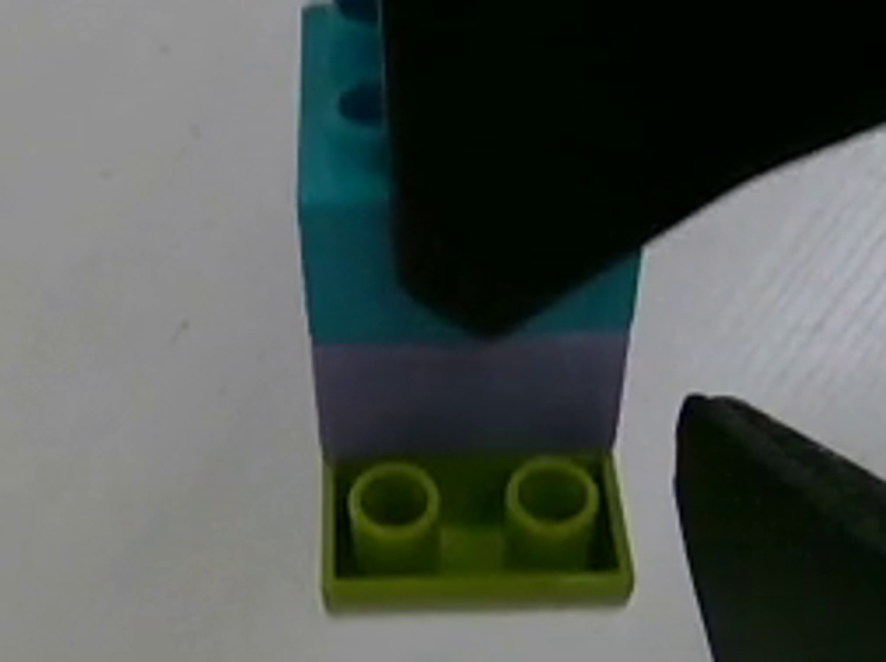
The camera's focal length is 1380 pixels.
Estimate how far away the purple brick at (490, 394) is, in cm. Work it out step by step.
Real size ≈ 3.0 cm
Endpoints: (321, 400), (622, 390)
Apparent size = √((622 - 321)² + (400 - 390)²) = 301 px
Depth = focal length · real size / apparent size = 1380 · 3.0 / 301 = 13.8 cm
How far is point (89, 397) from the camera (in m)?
0.43
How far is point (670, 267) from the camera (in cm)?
36.2
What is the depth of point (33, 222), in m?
0.46
